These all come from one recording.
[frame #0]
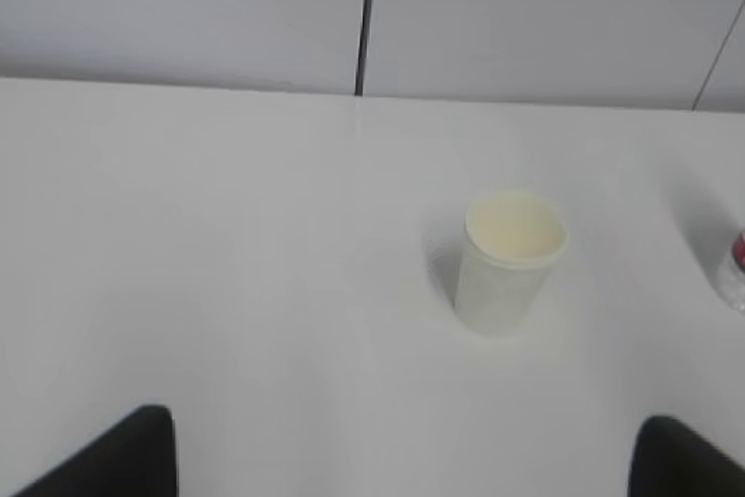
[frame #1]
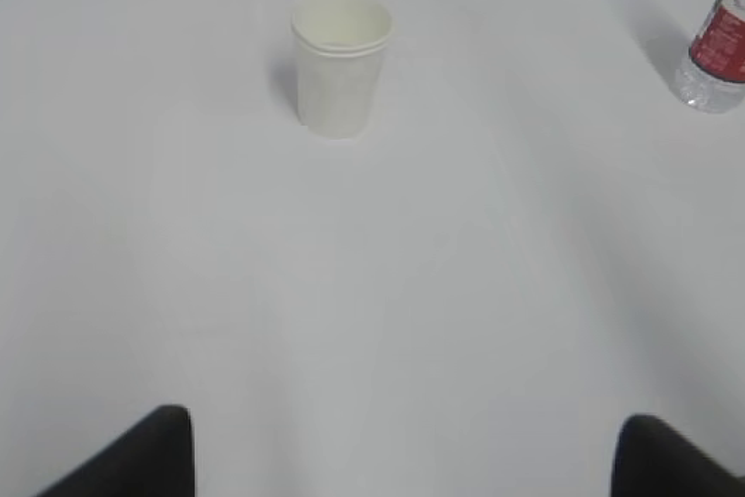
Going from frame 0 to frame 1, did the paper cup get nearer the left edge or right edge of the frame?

left edge

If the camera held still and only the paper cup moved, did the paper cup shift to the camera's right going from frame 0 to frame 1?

no

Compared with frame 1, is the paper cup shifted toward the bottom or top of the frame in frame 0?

bottom

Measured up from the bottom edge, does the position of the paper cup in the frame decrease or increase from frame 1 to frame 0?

decrease

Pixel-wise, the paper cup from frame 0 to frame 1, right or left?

left

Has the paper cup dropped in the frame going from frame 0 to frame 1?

no

